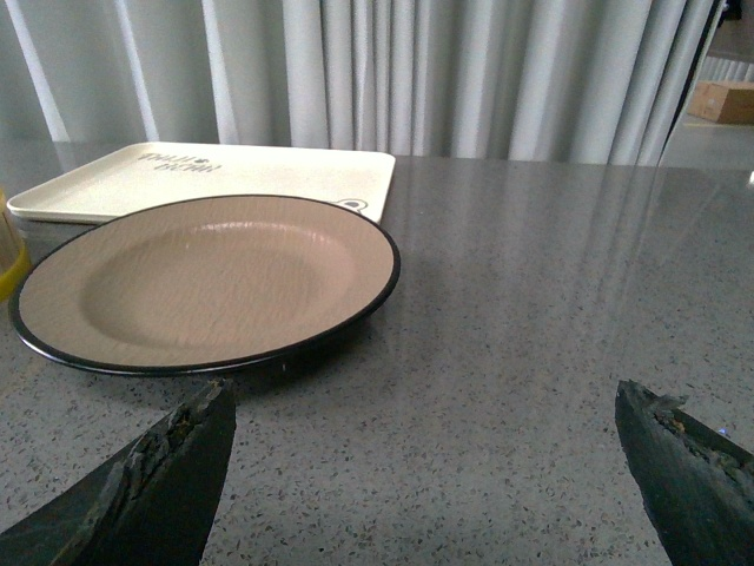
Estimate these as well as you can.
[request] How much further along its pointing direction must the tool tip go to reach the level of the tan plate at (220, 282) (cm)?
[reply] 21.1
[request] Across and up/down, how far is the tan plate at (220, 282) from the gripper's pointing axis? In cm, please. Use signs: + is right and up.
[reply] [-11.8, -9.1]
